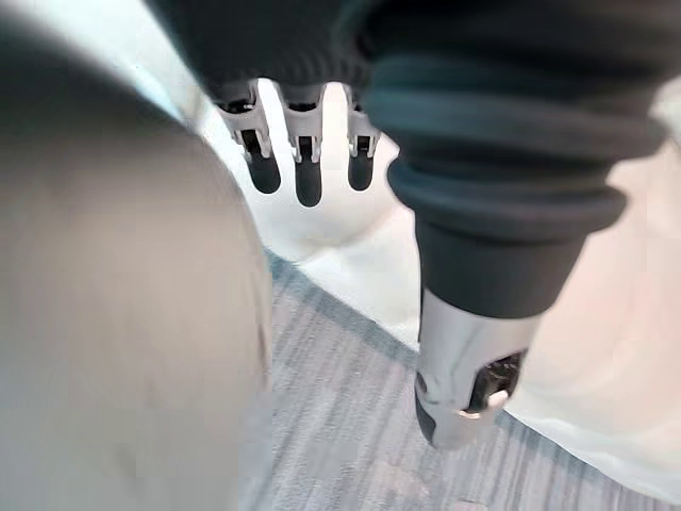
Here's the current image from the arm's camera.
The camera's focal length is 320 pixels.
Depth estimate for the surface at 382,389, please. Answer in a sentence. From the lens, the surface at 382,389 is about 67.0 cm away.
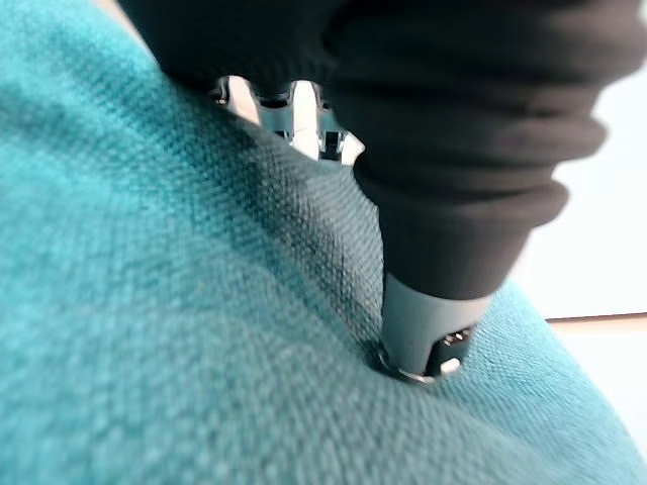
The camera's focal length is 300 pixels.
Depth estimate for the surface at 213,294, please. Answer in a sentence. From the lens, the surface at 213,294 is about 7.2 cm away.
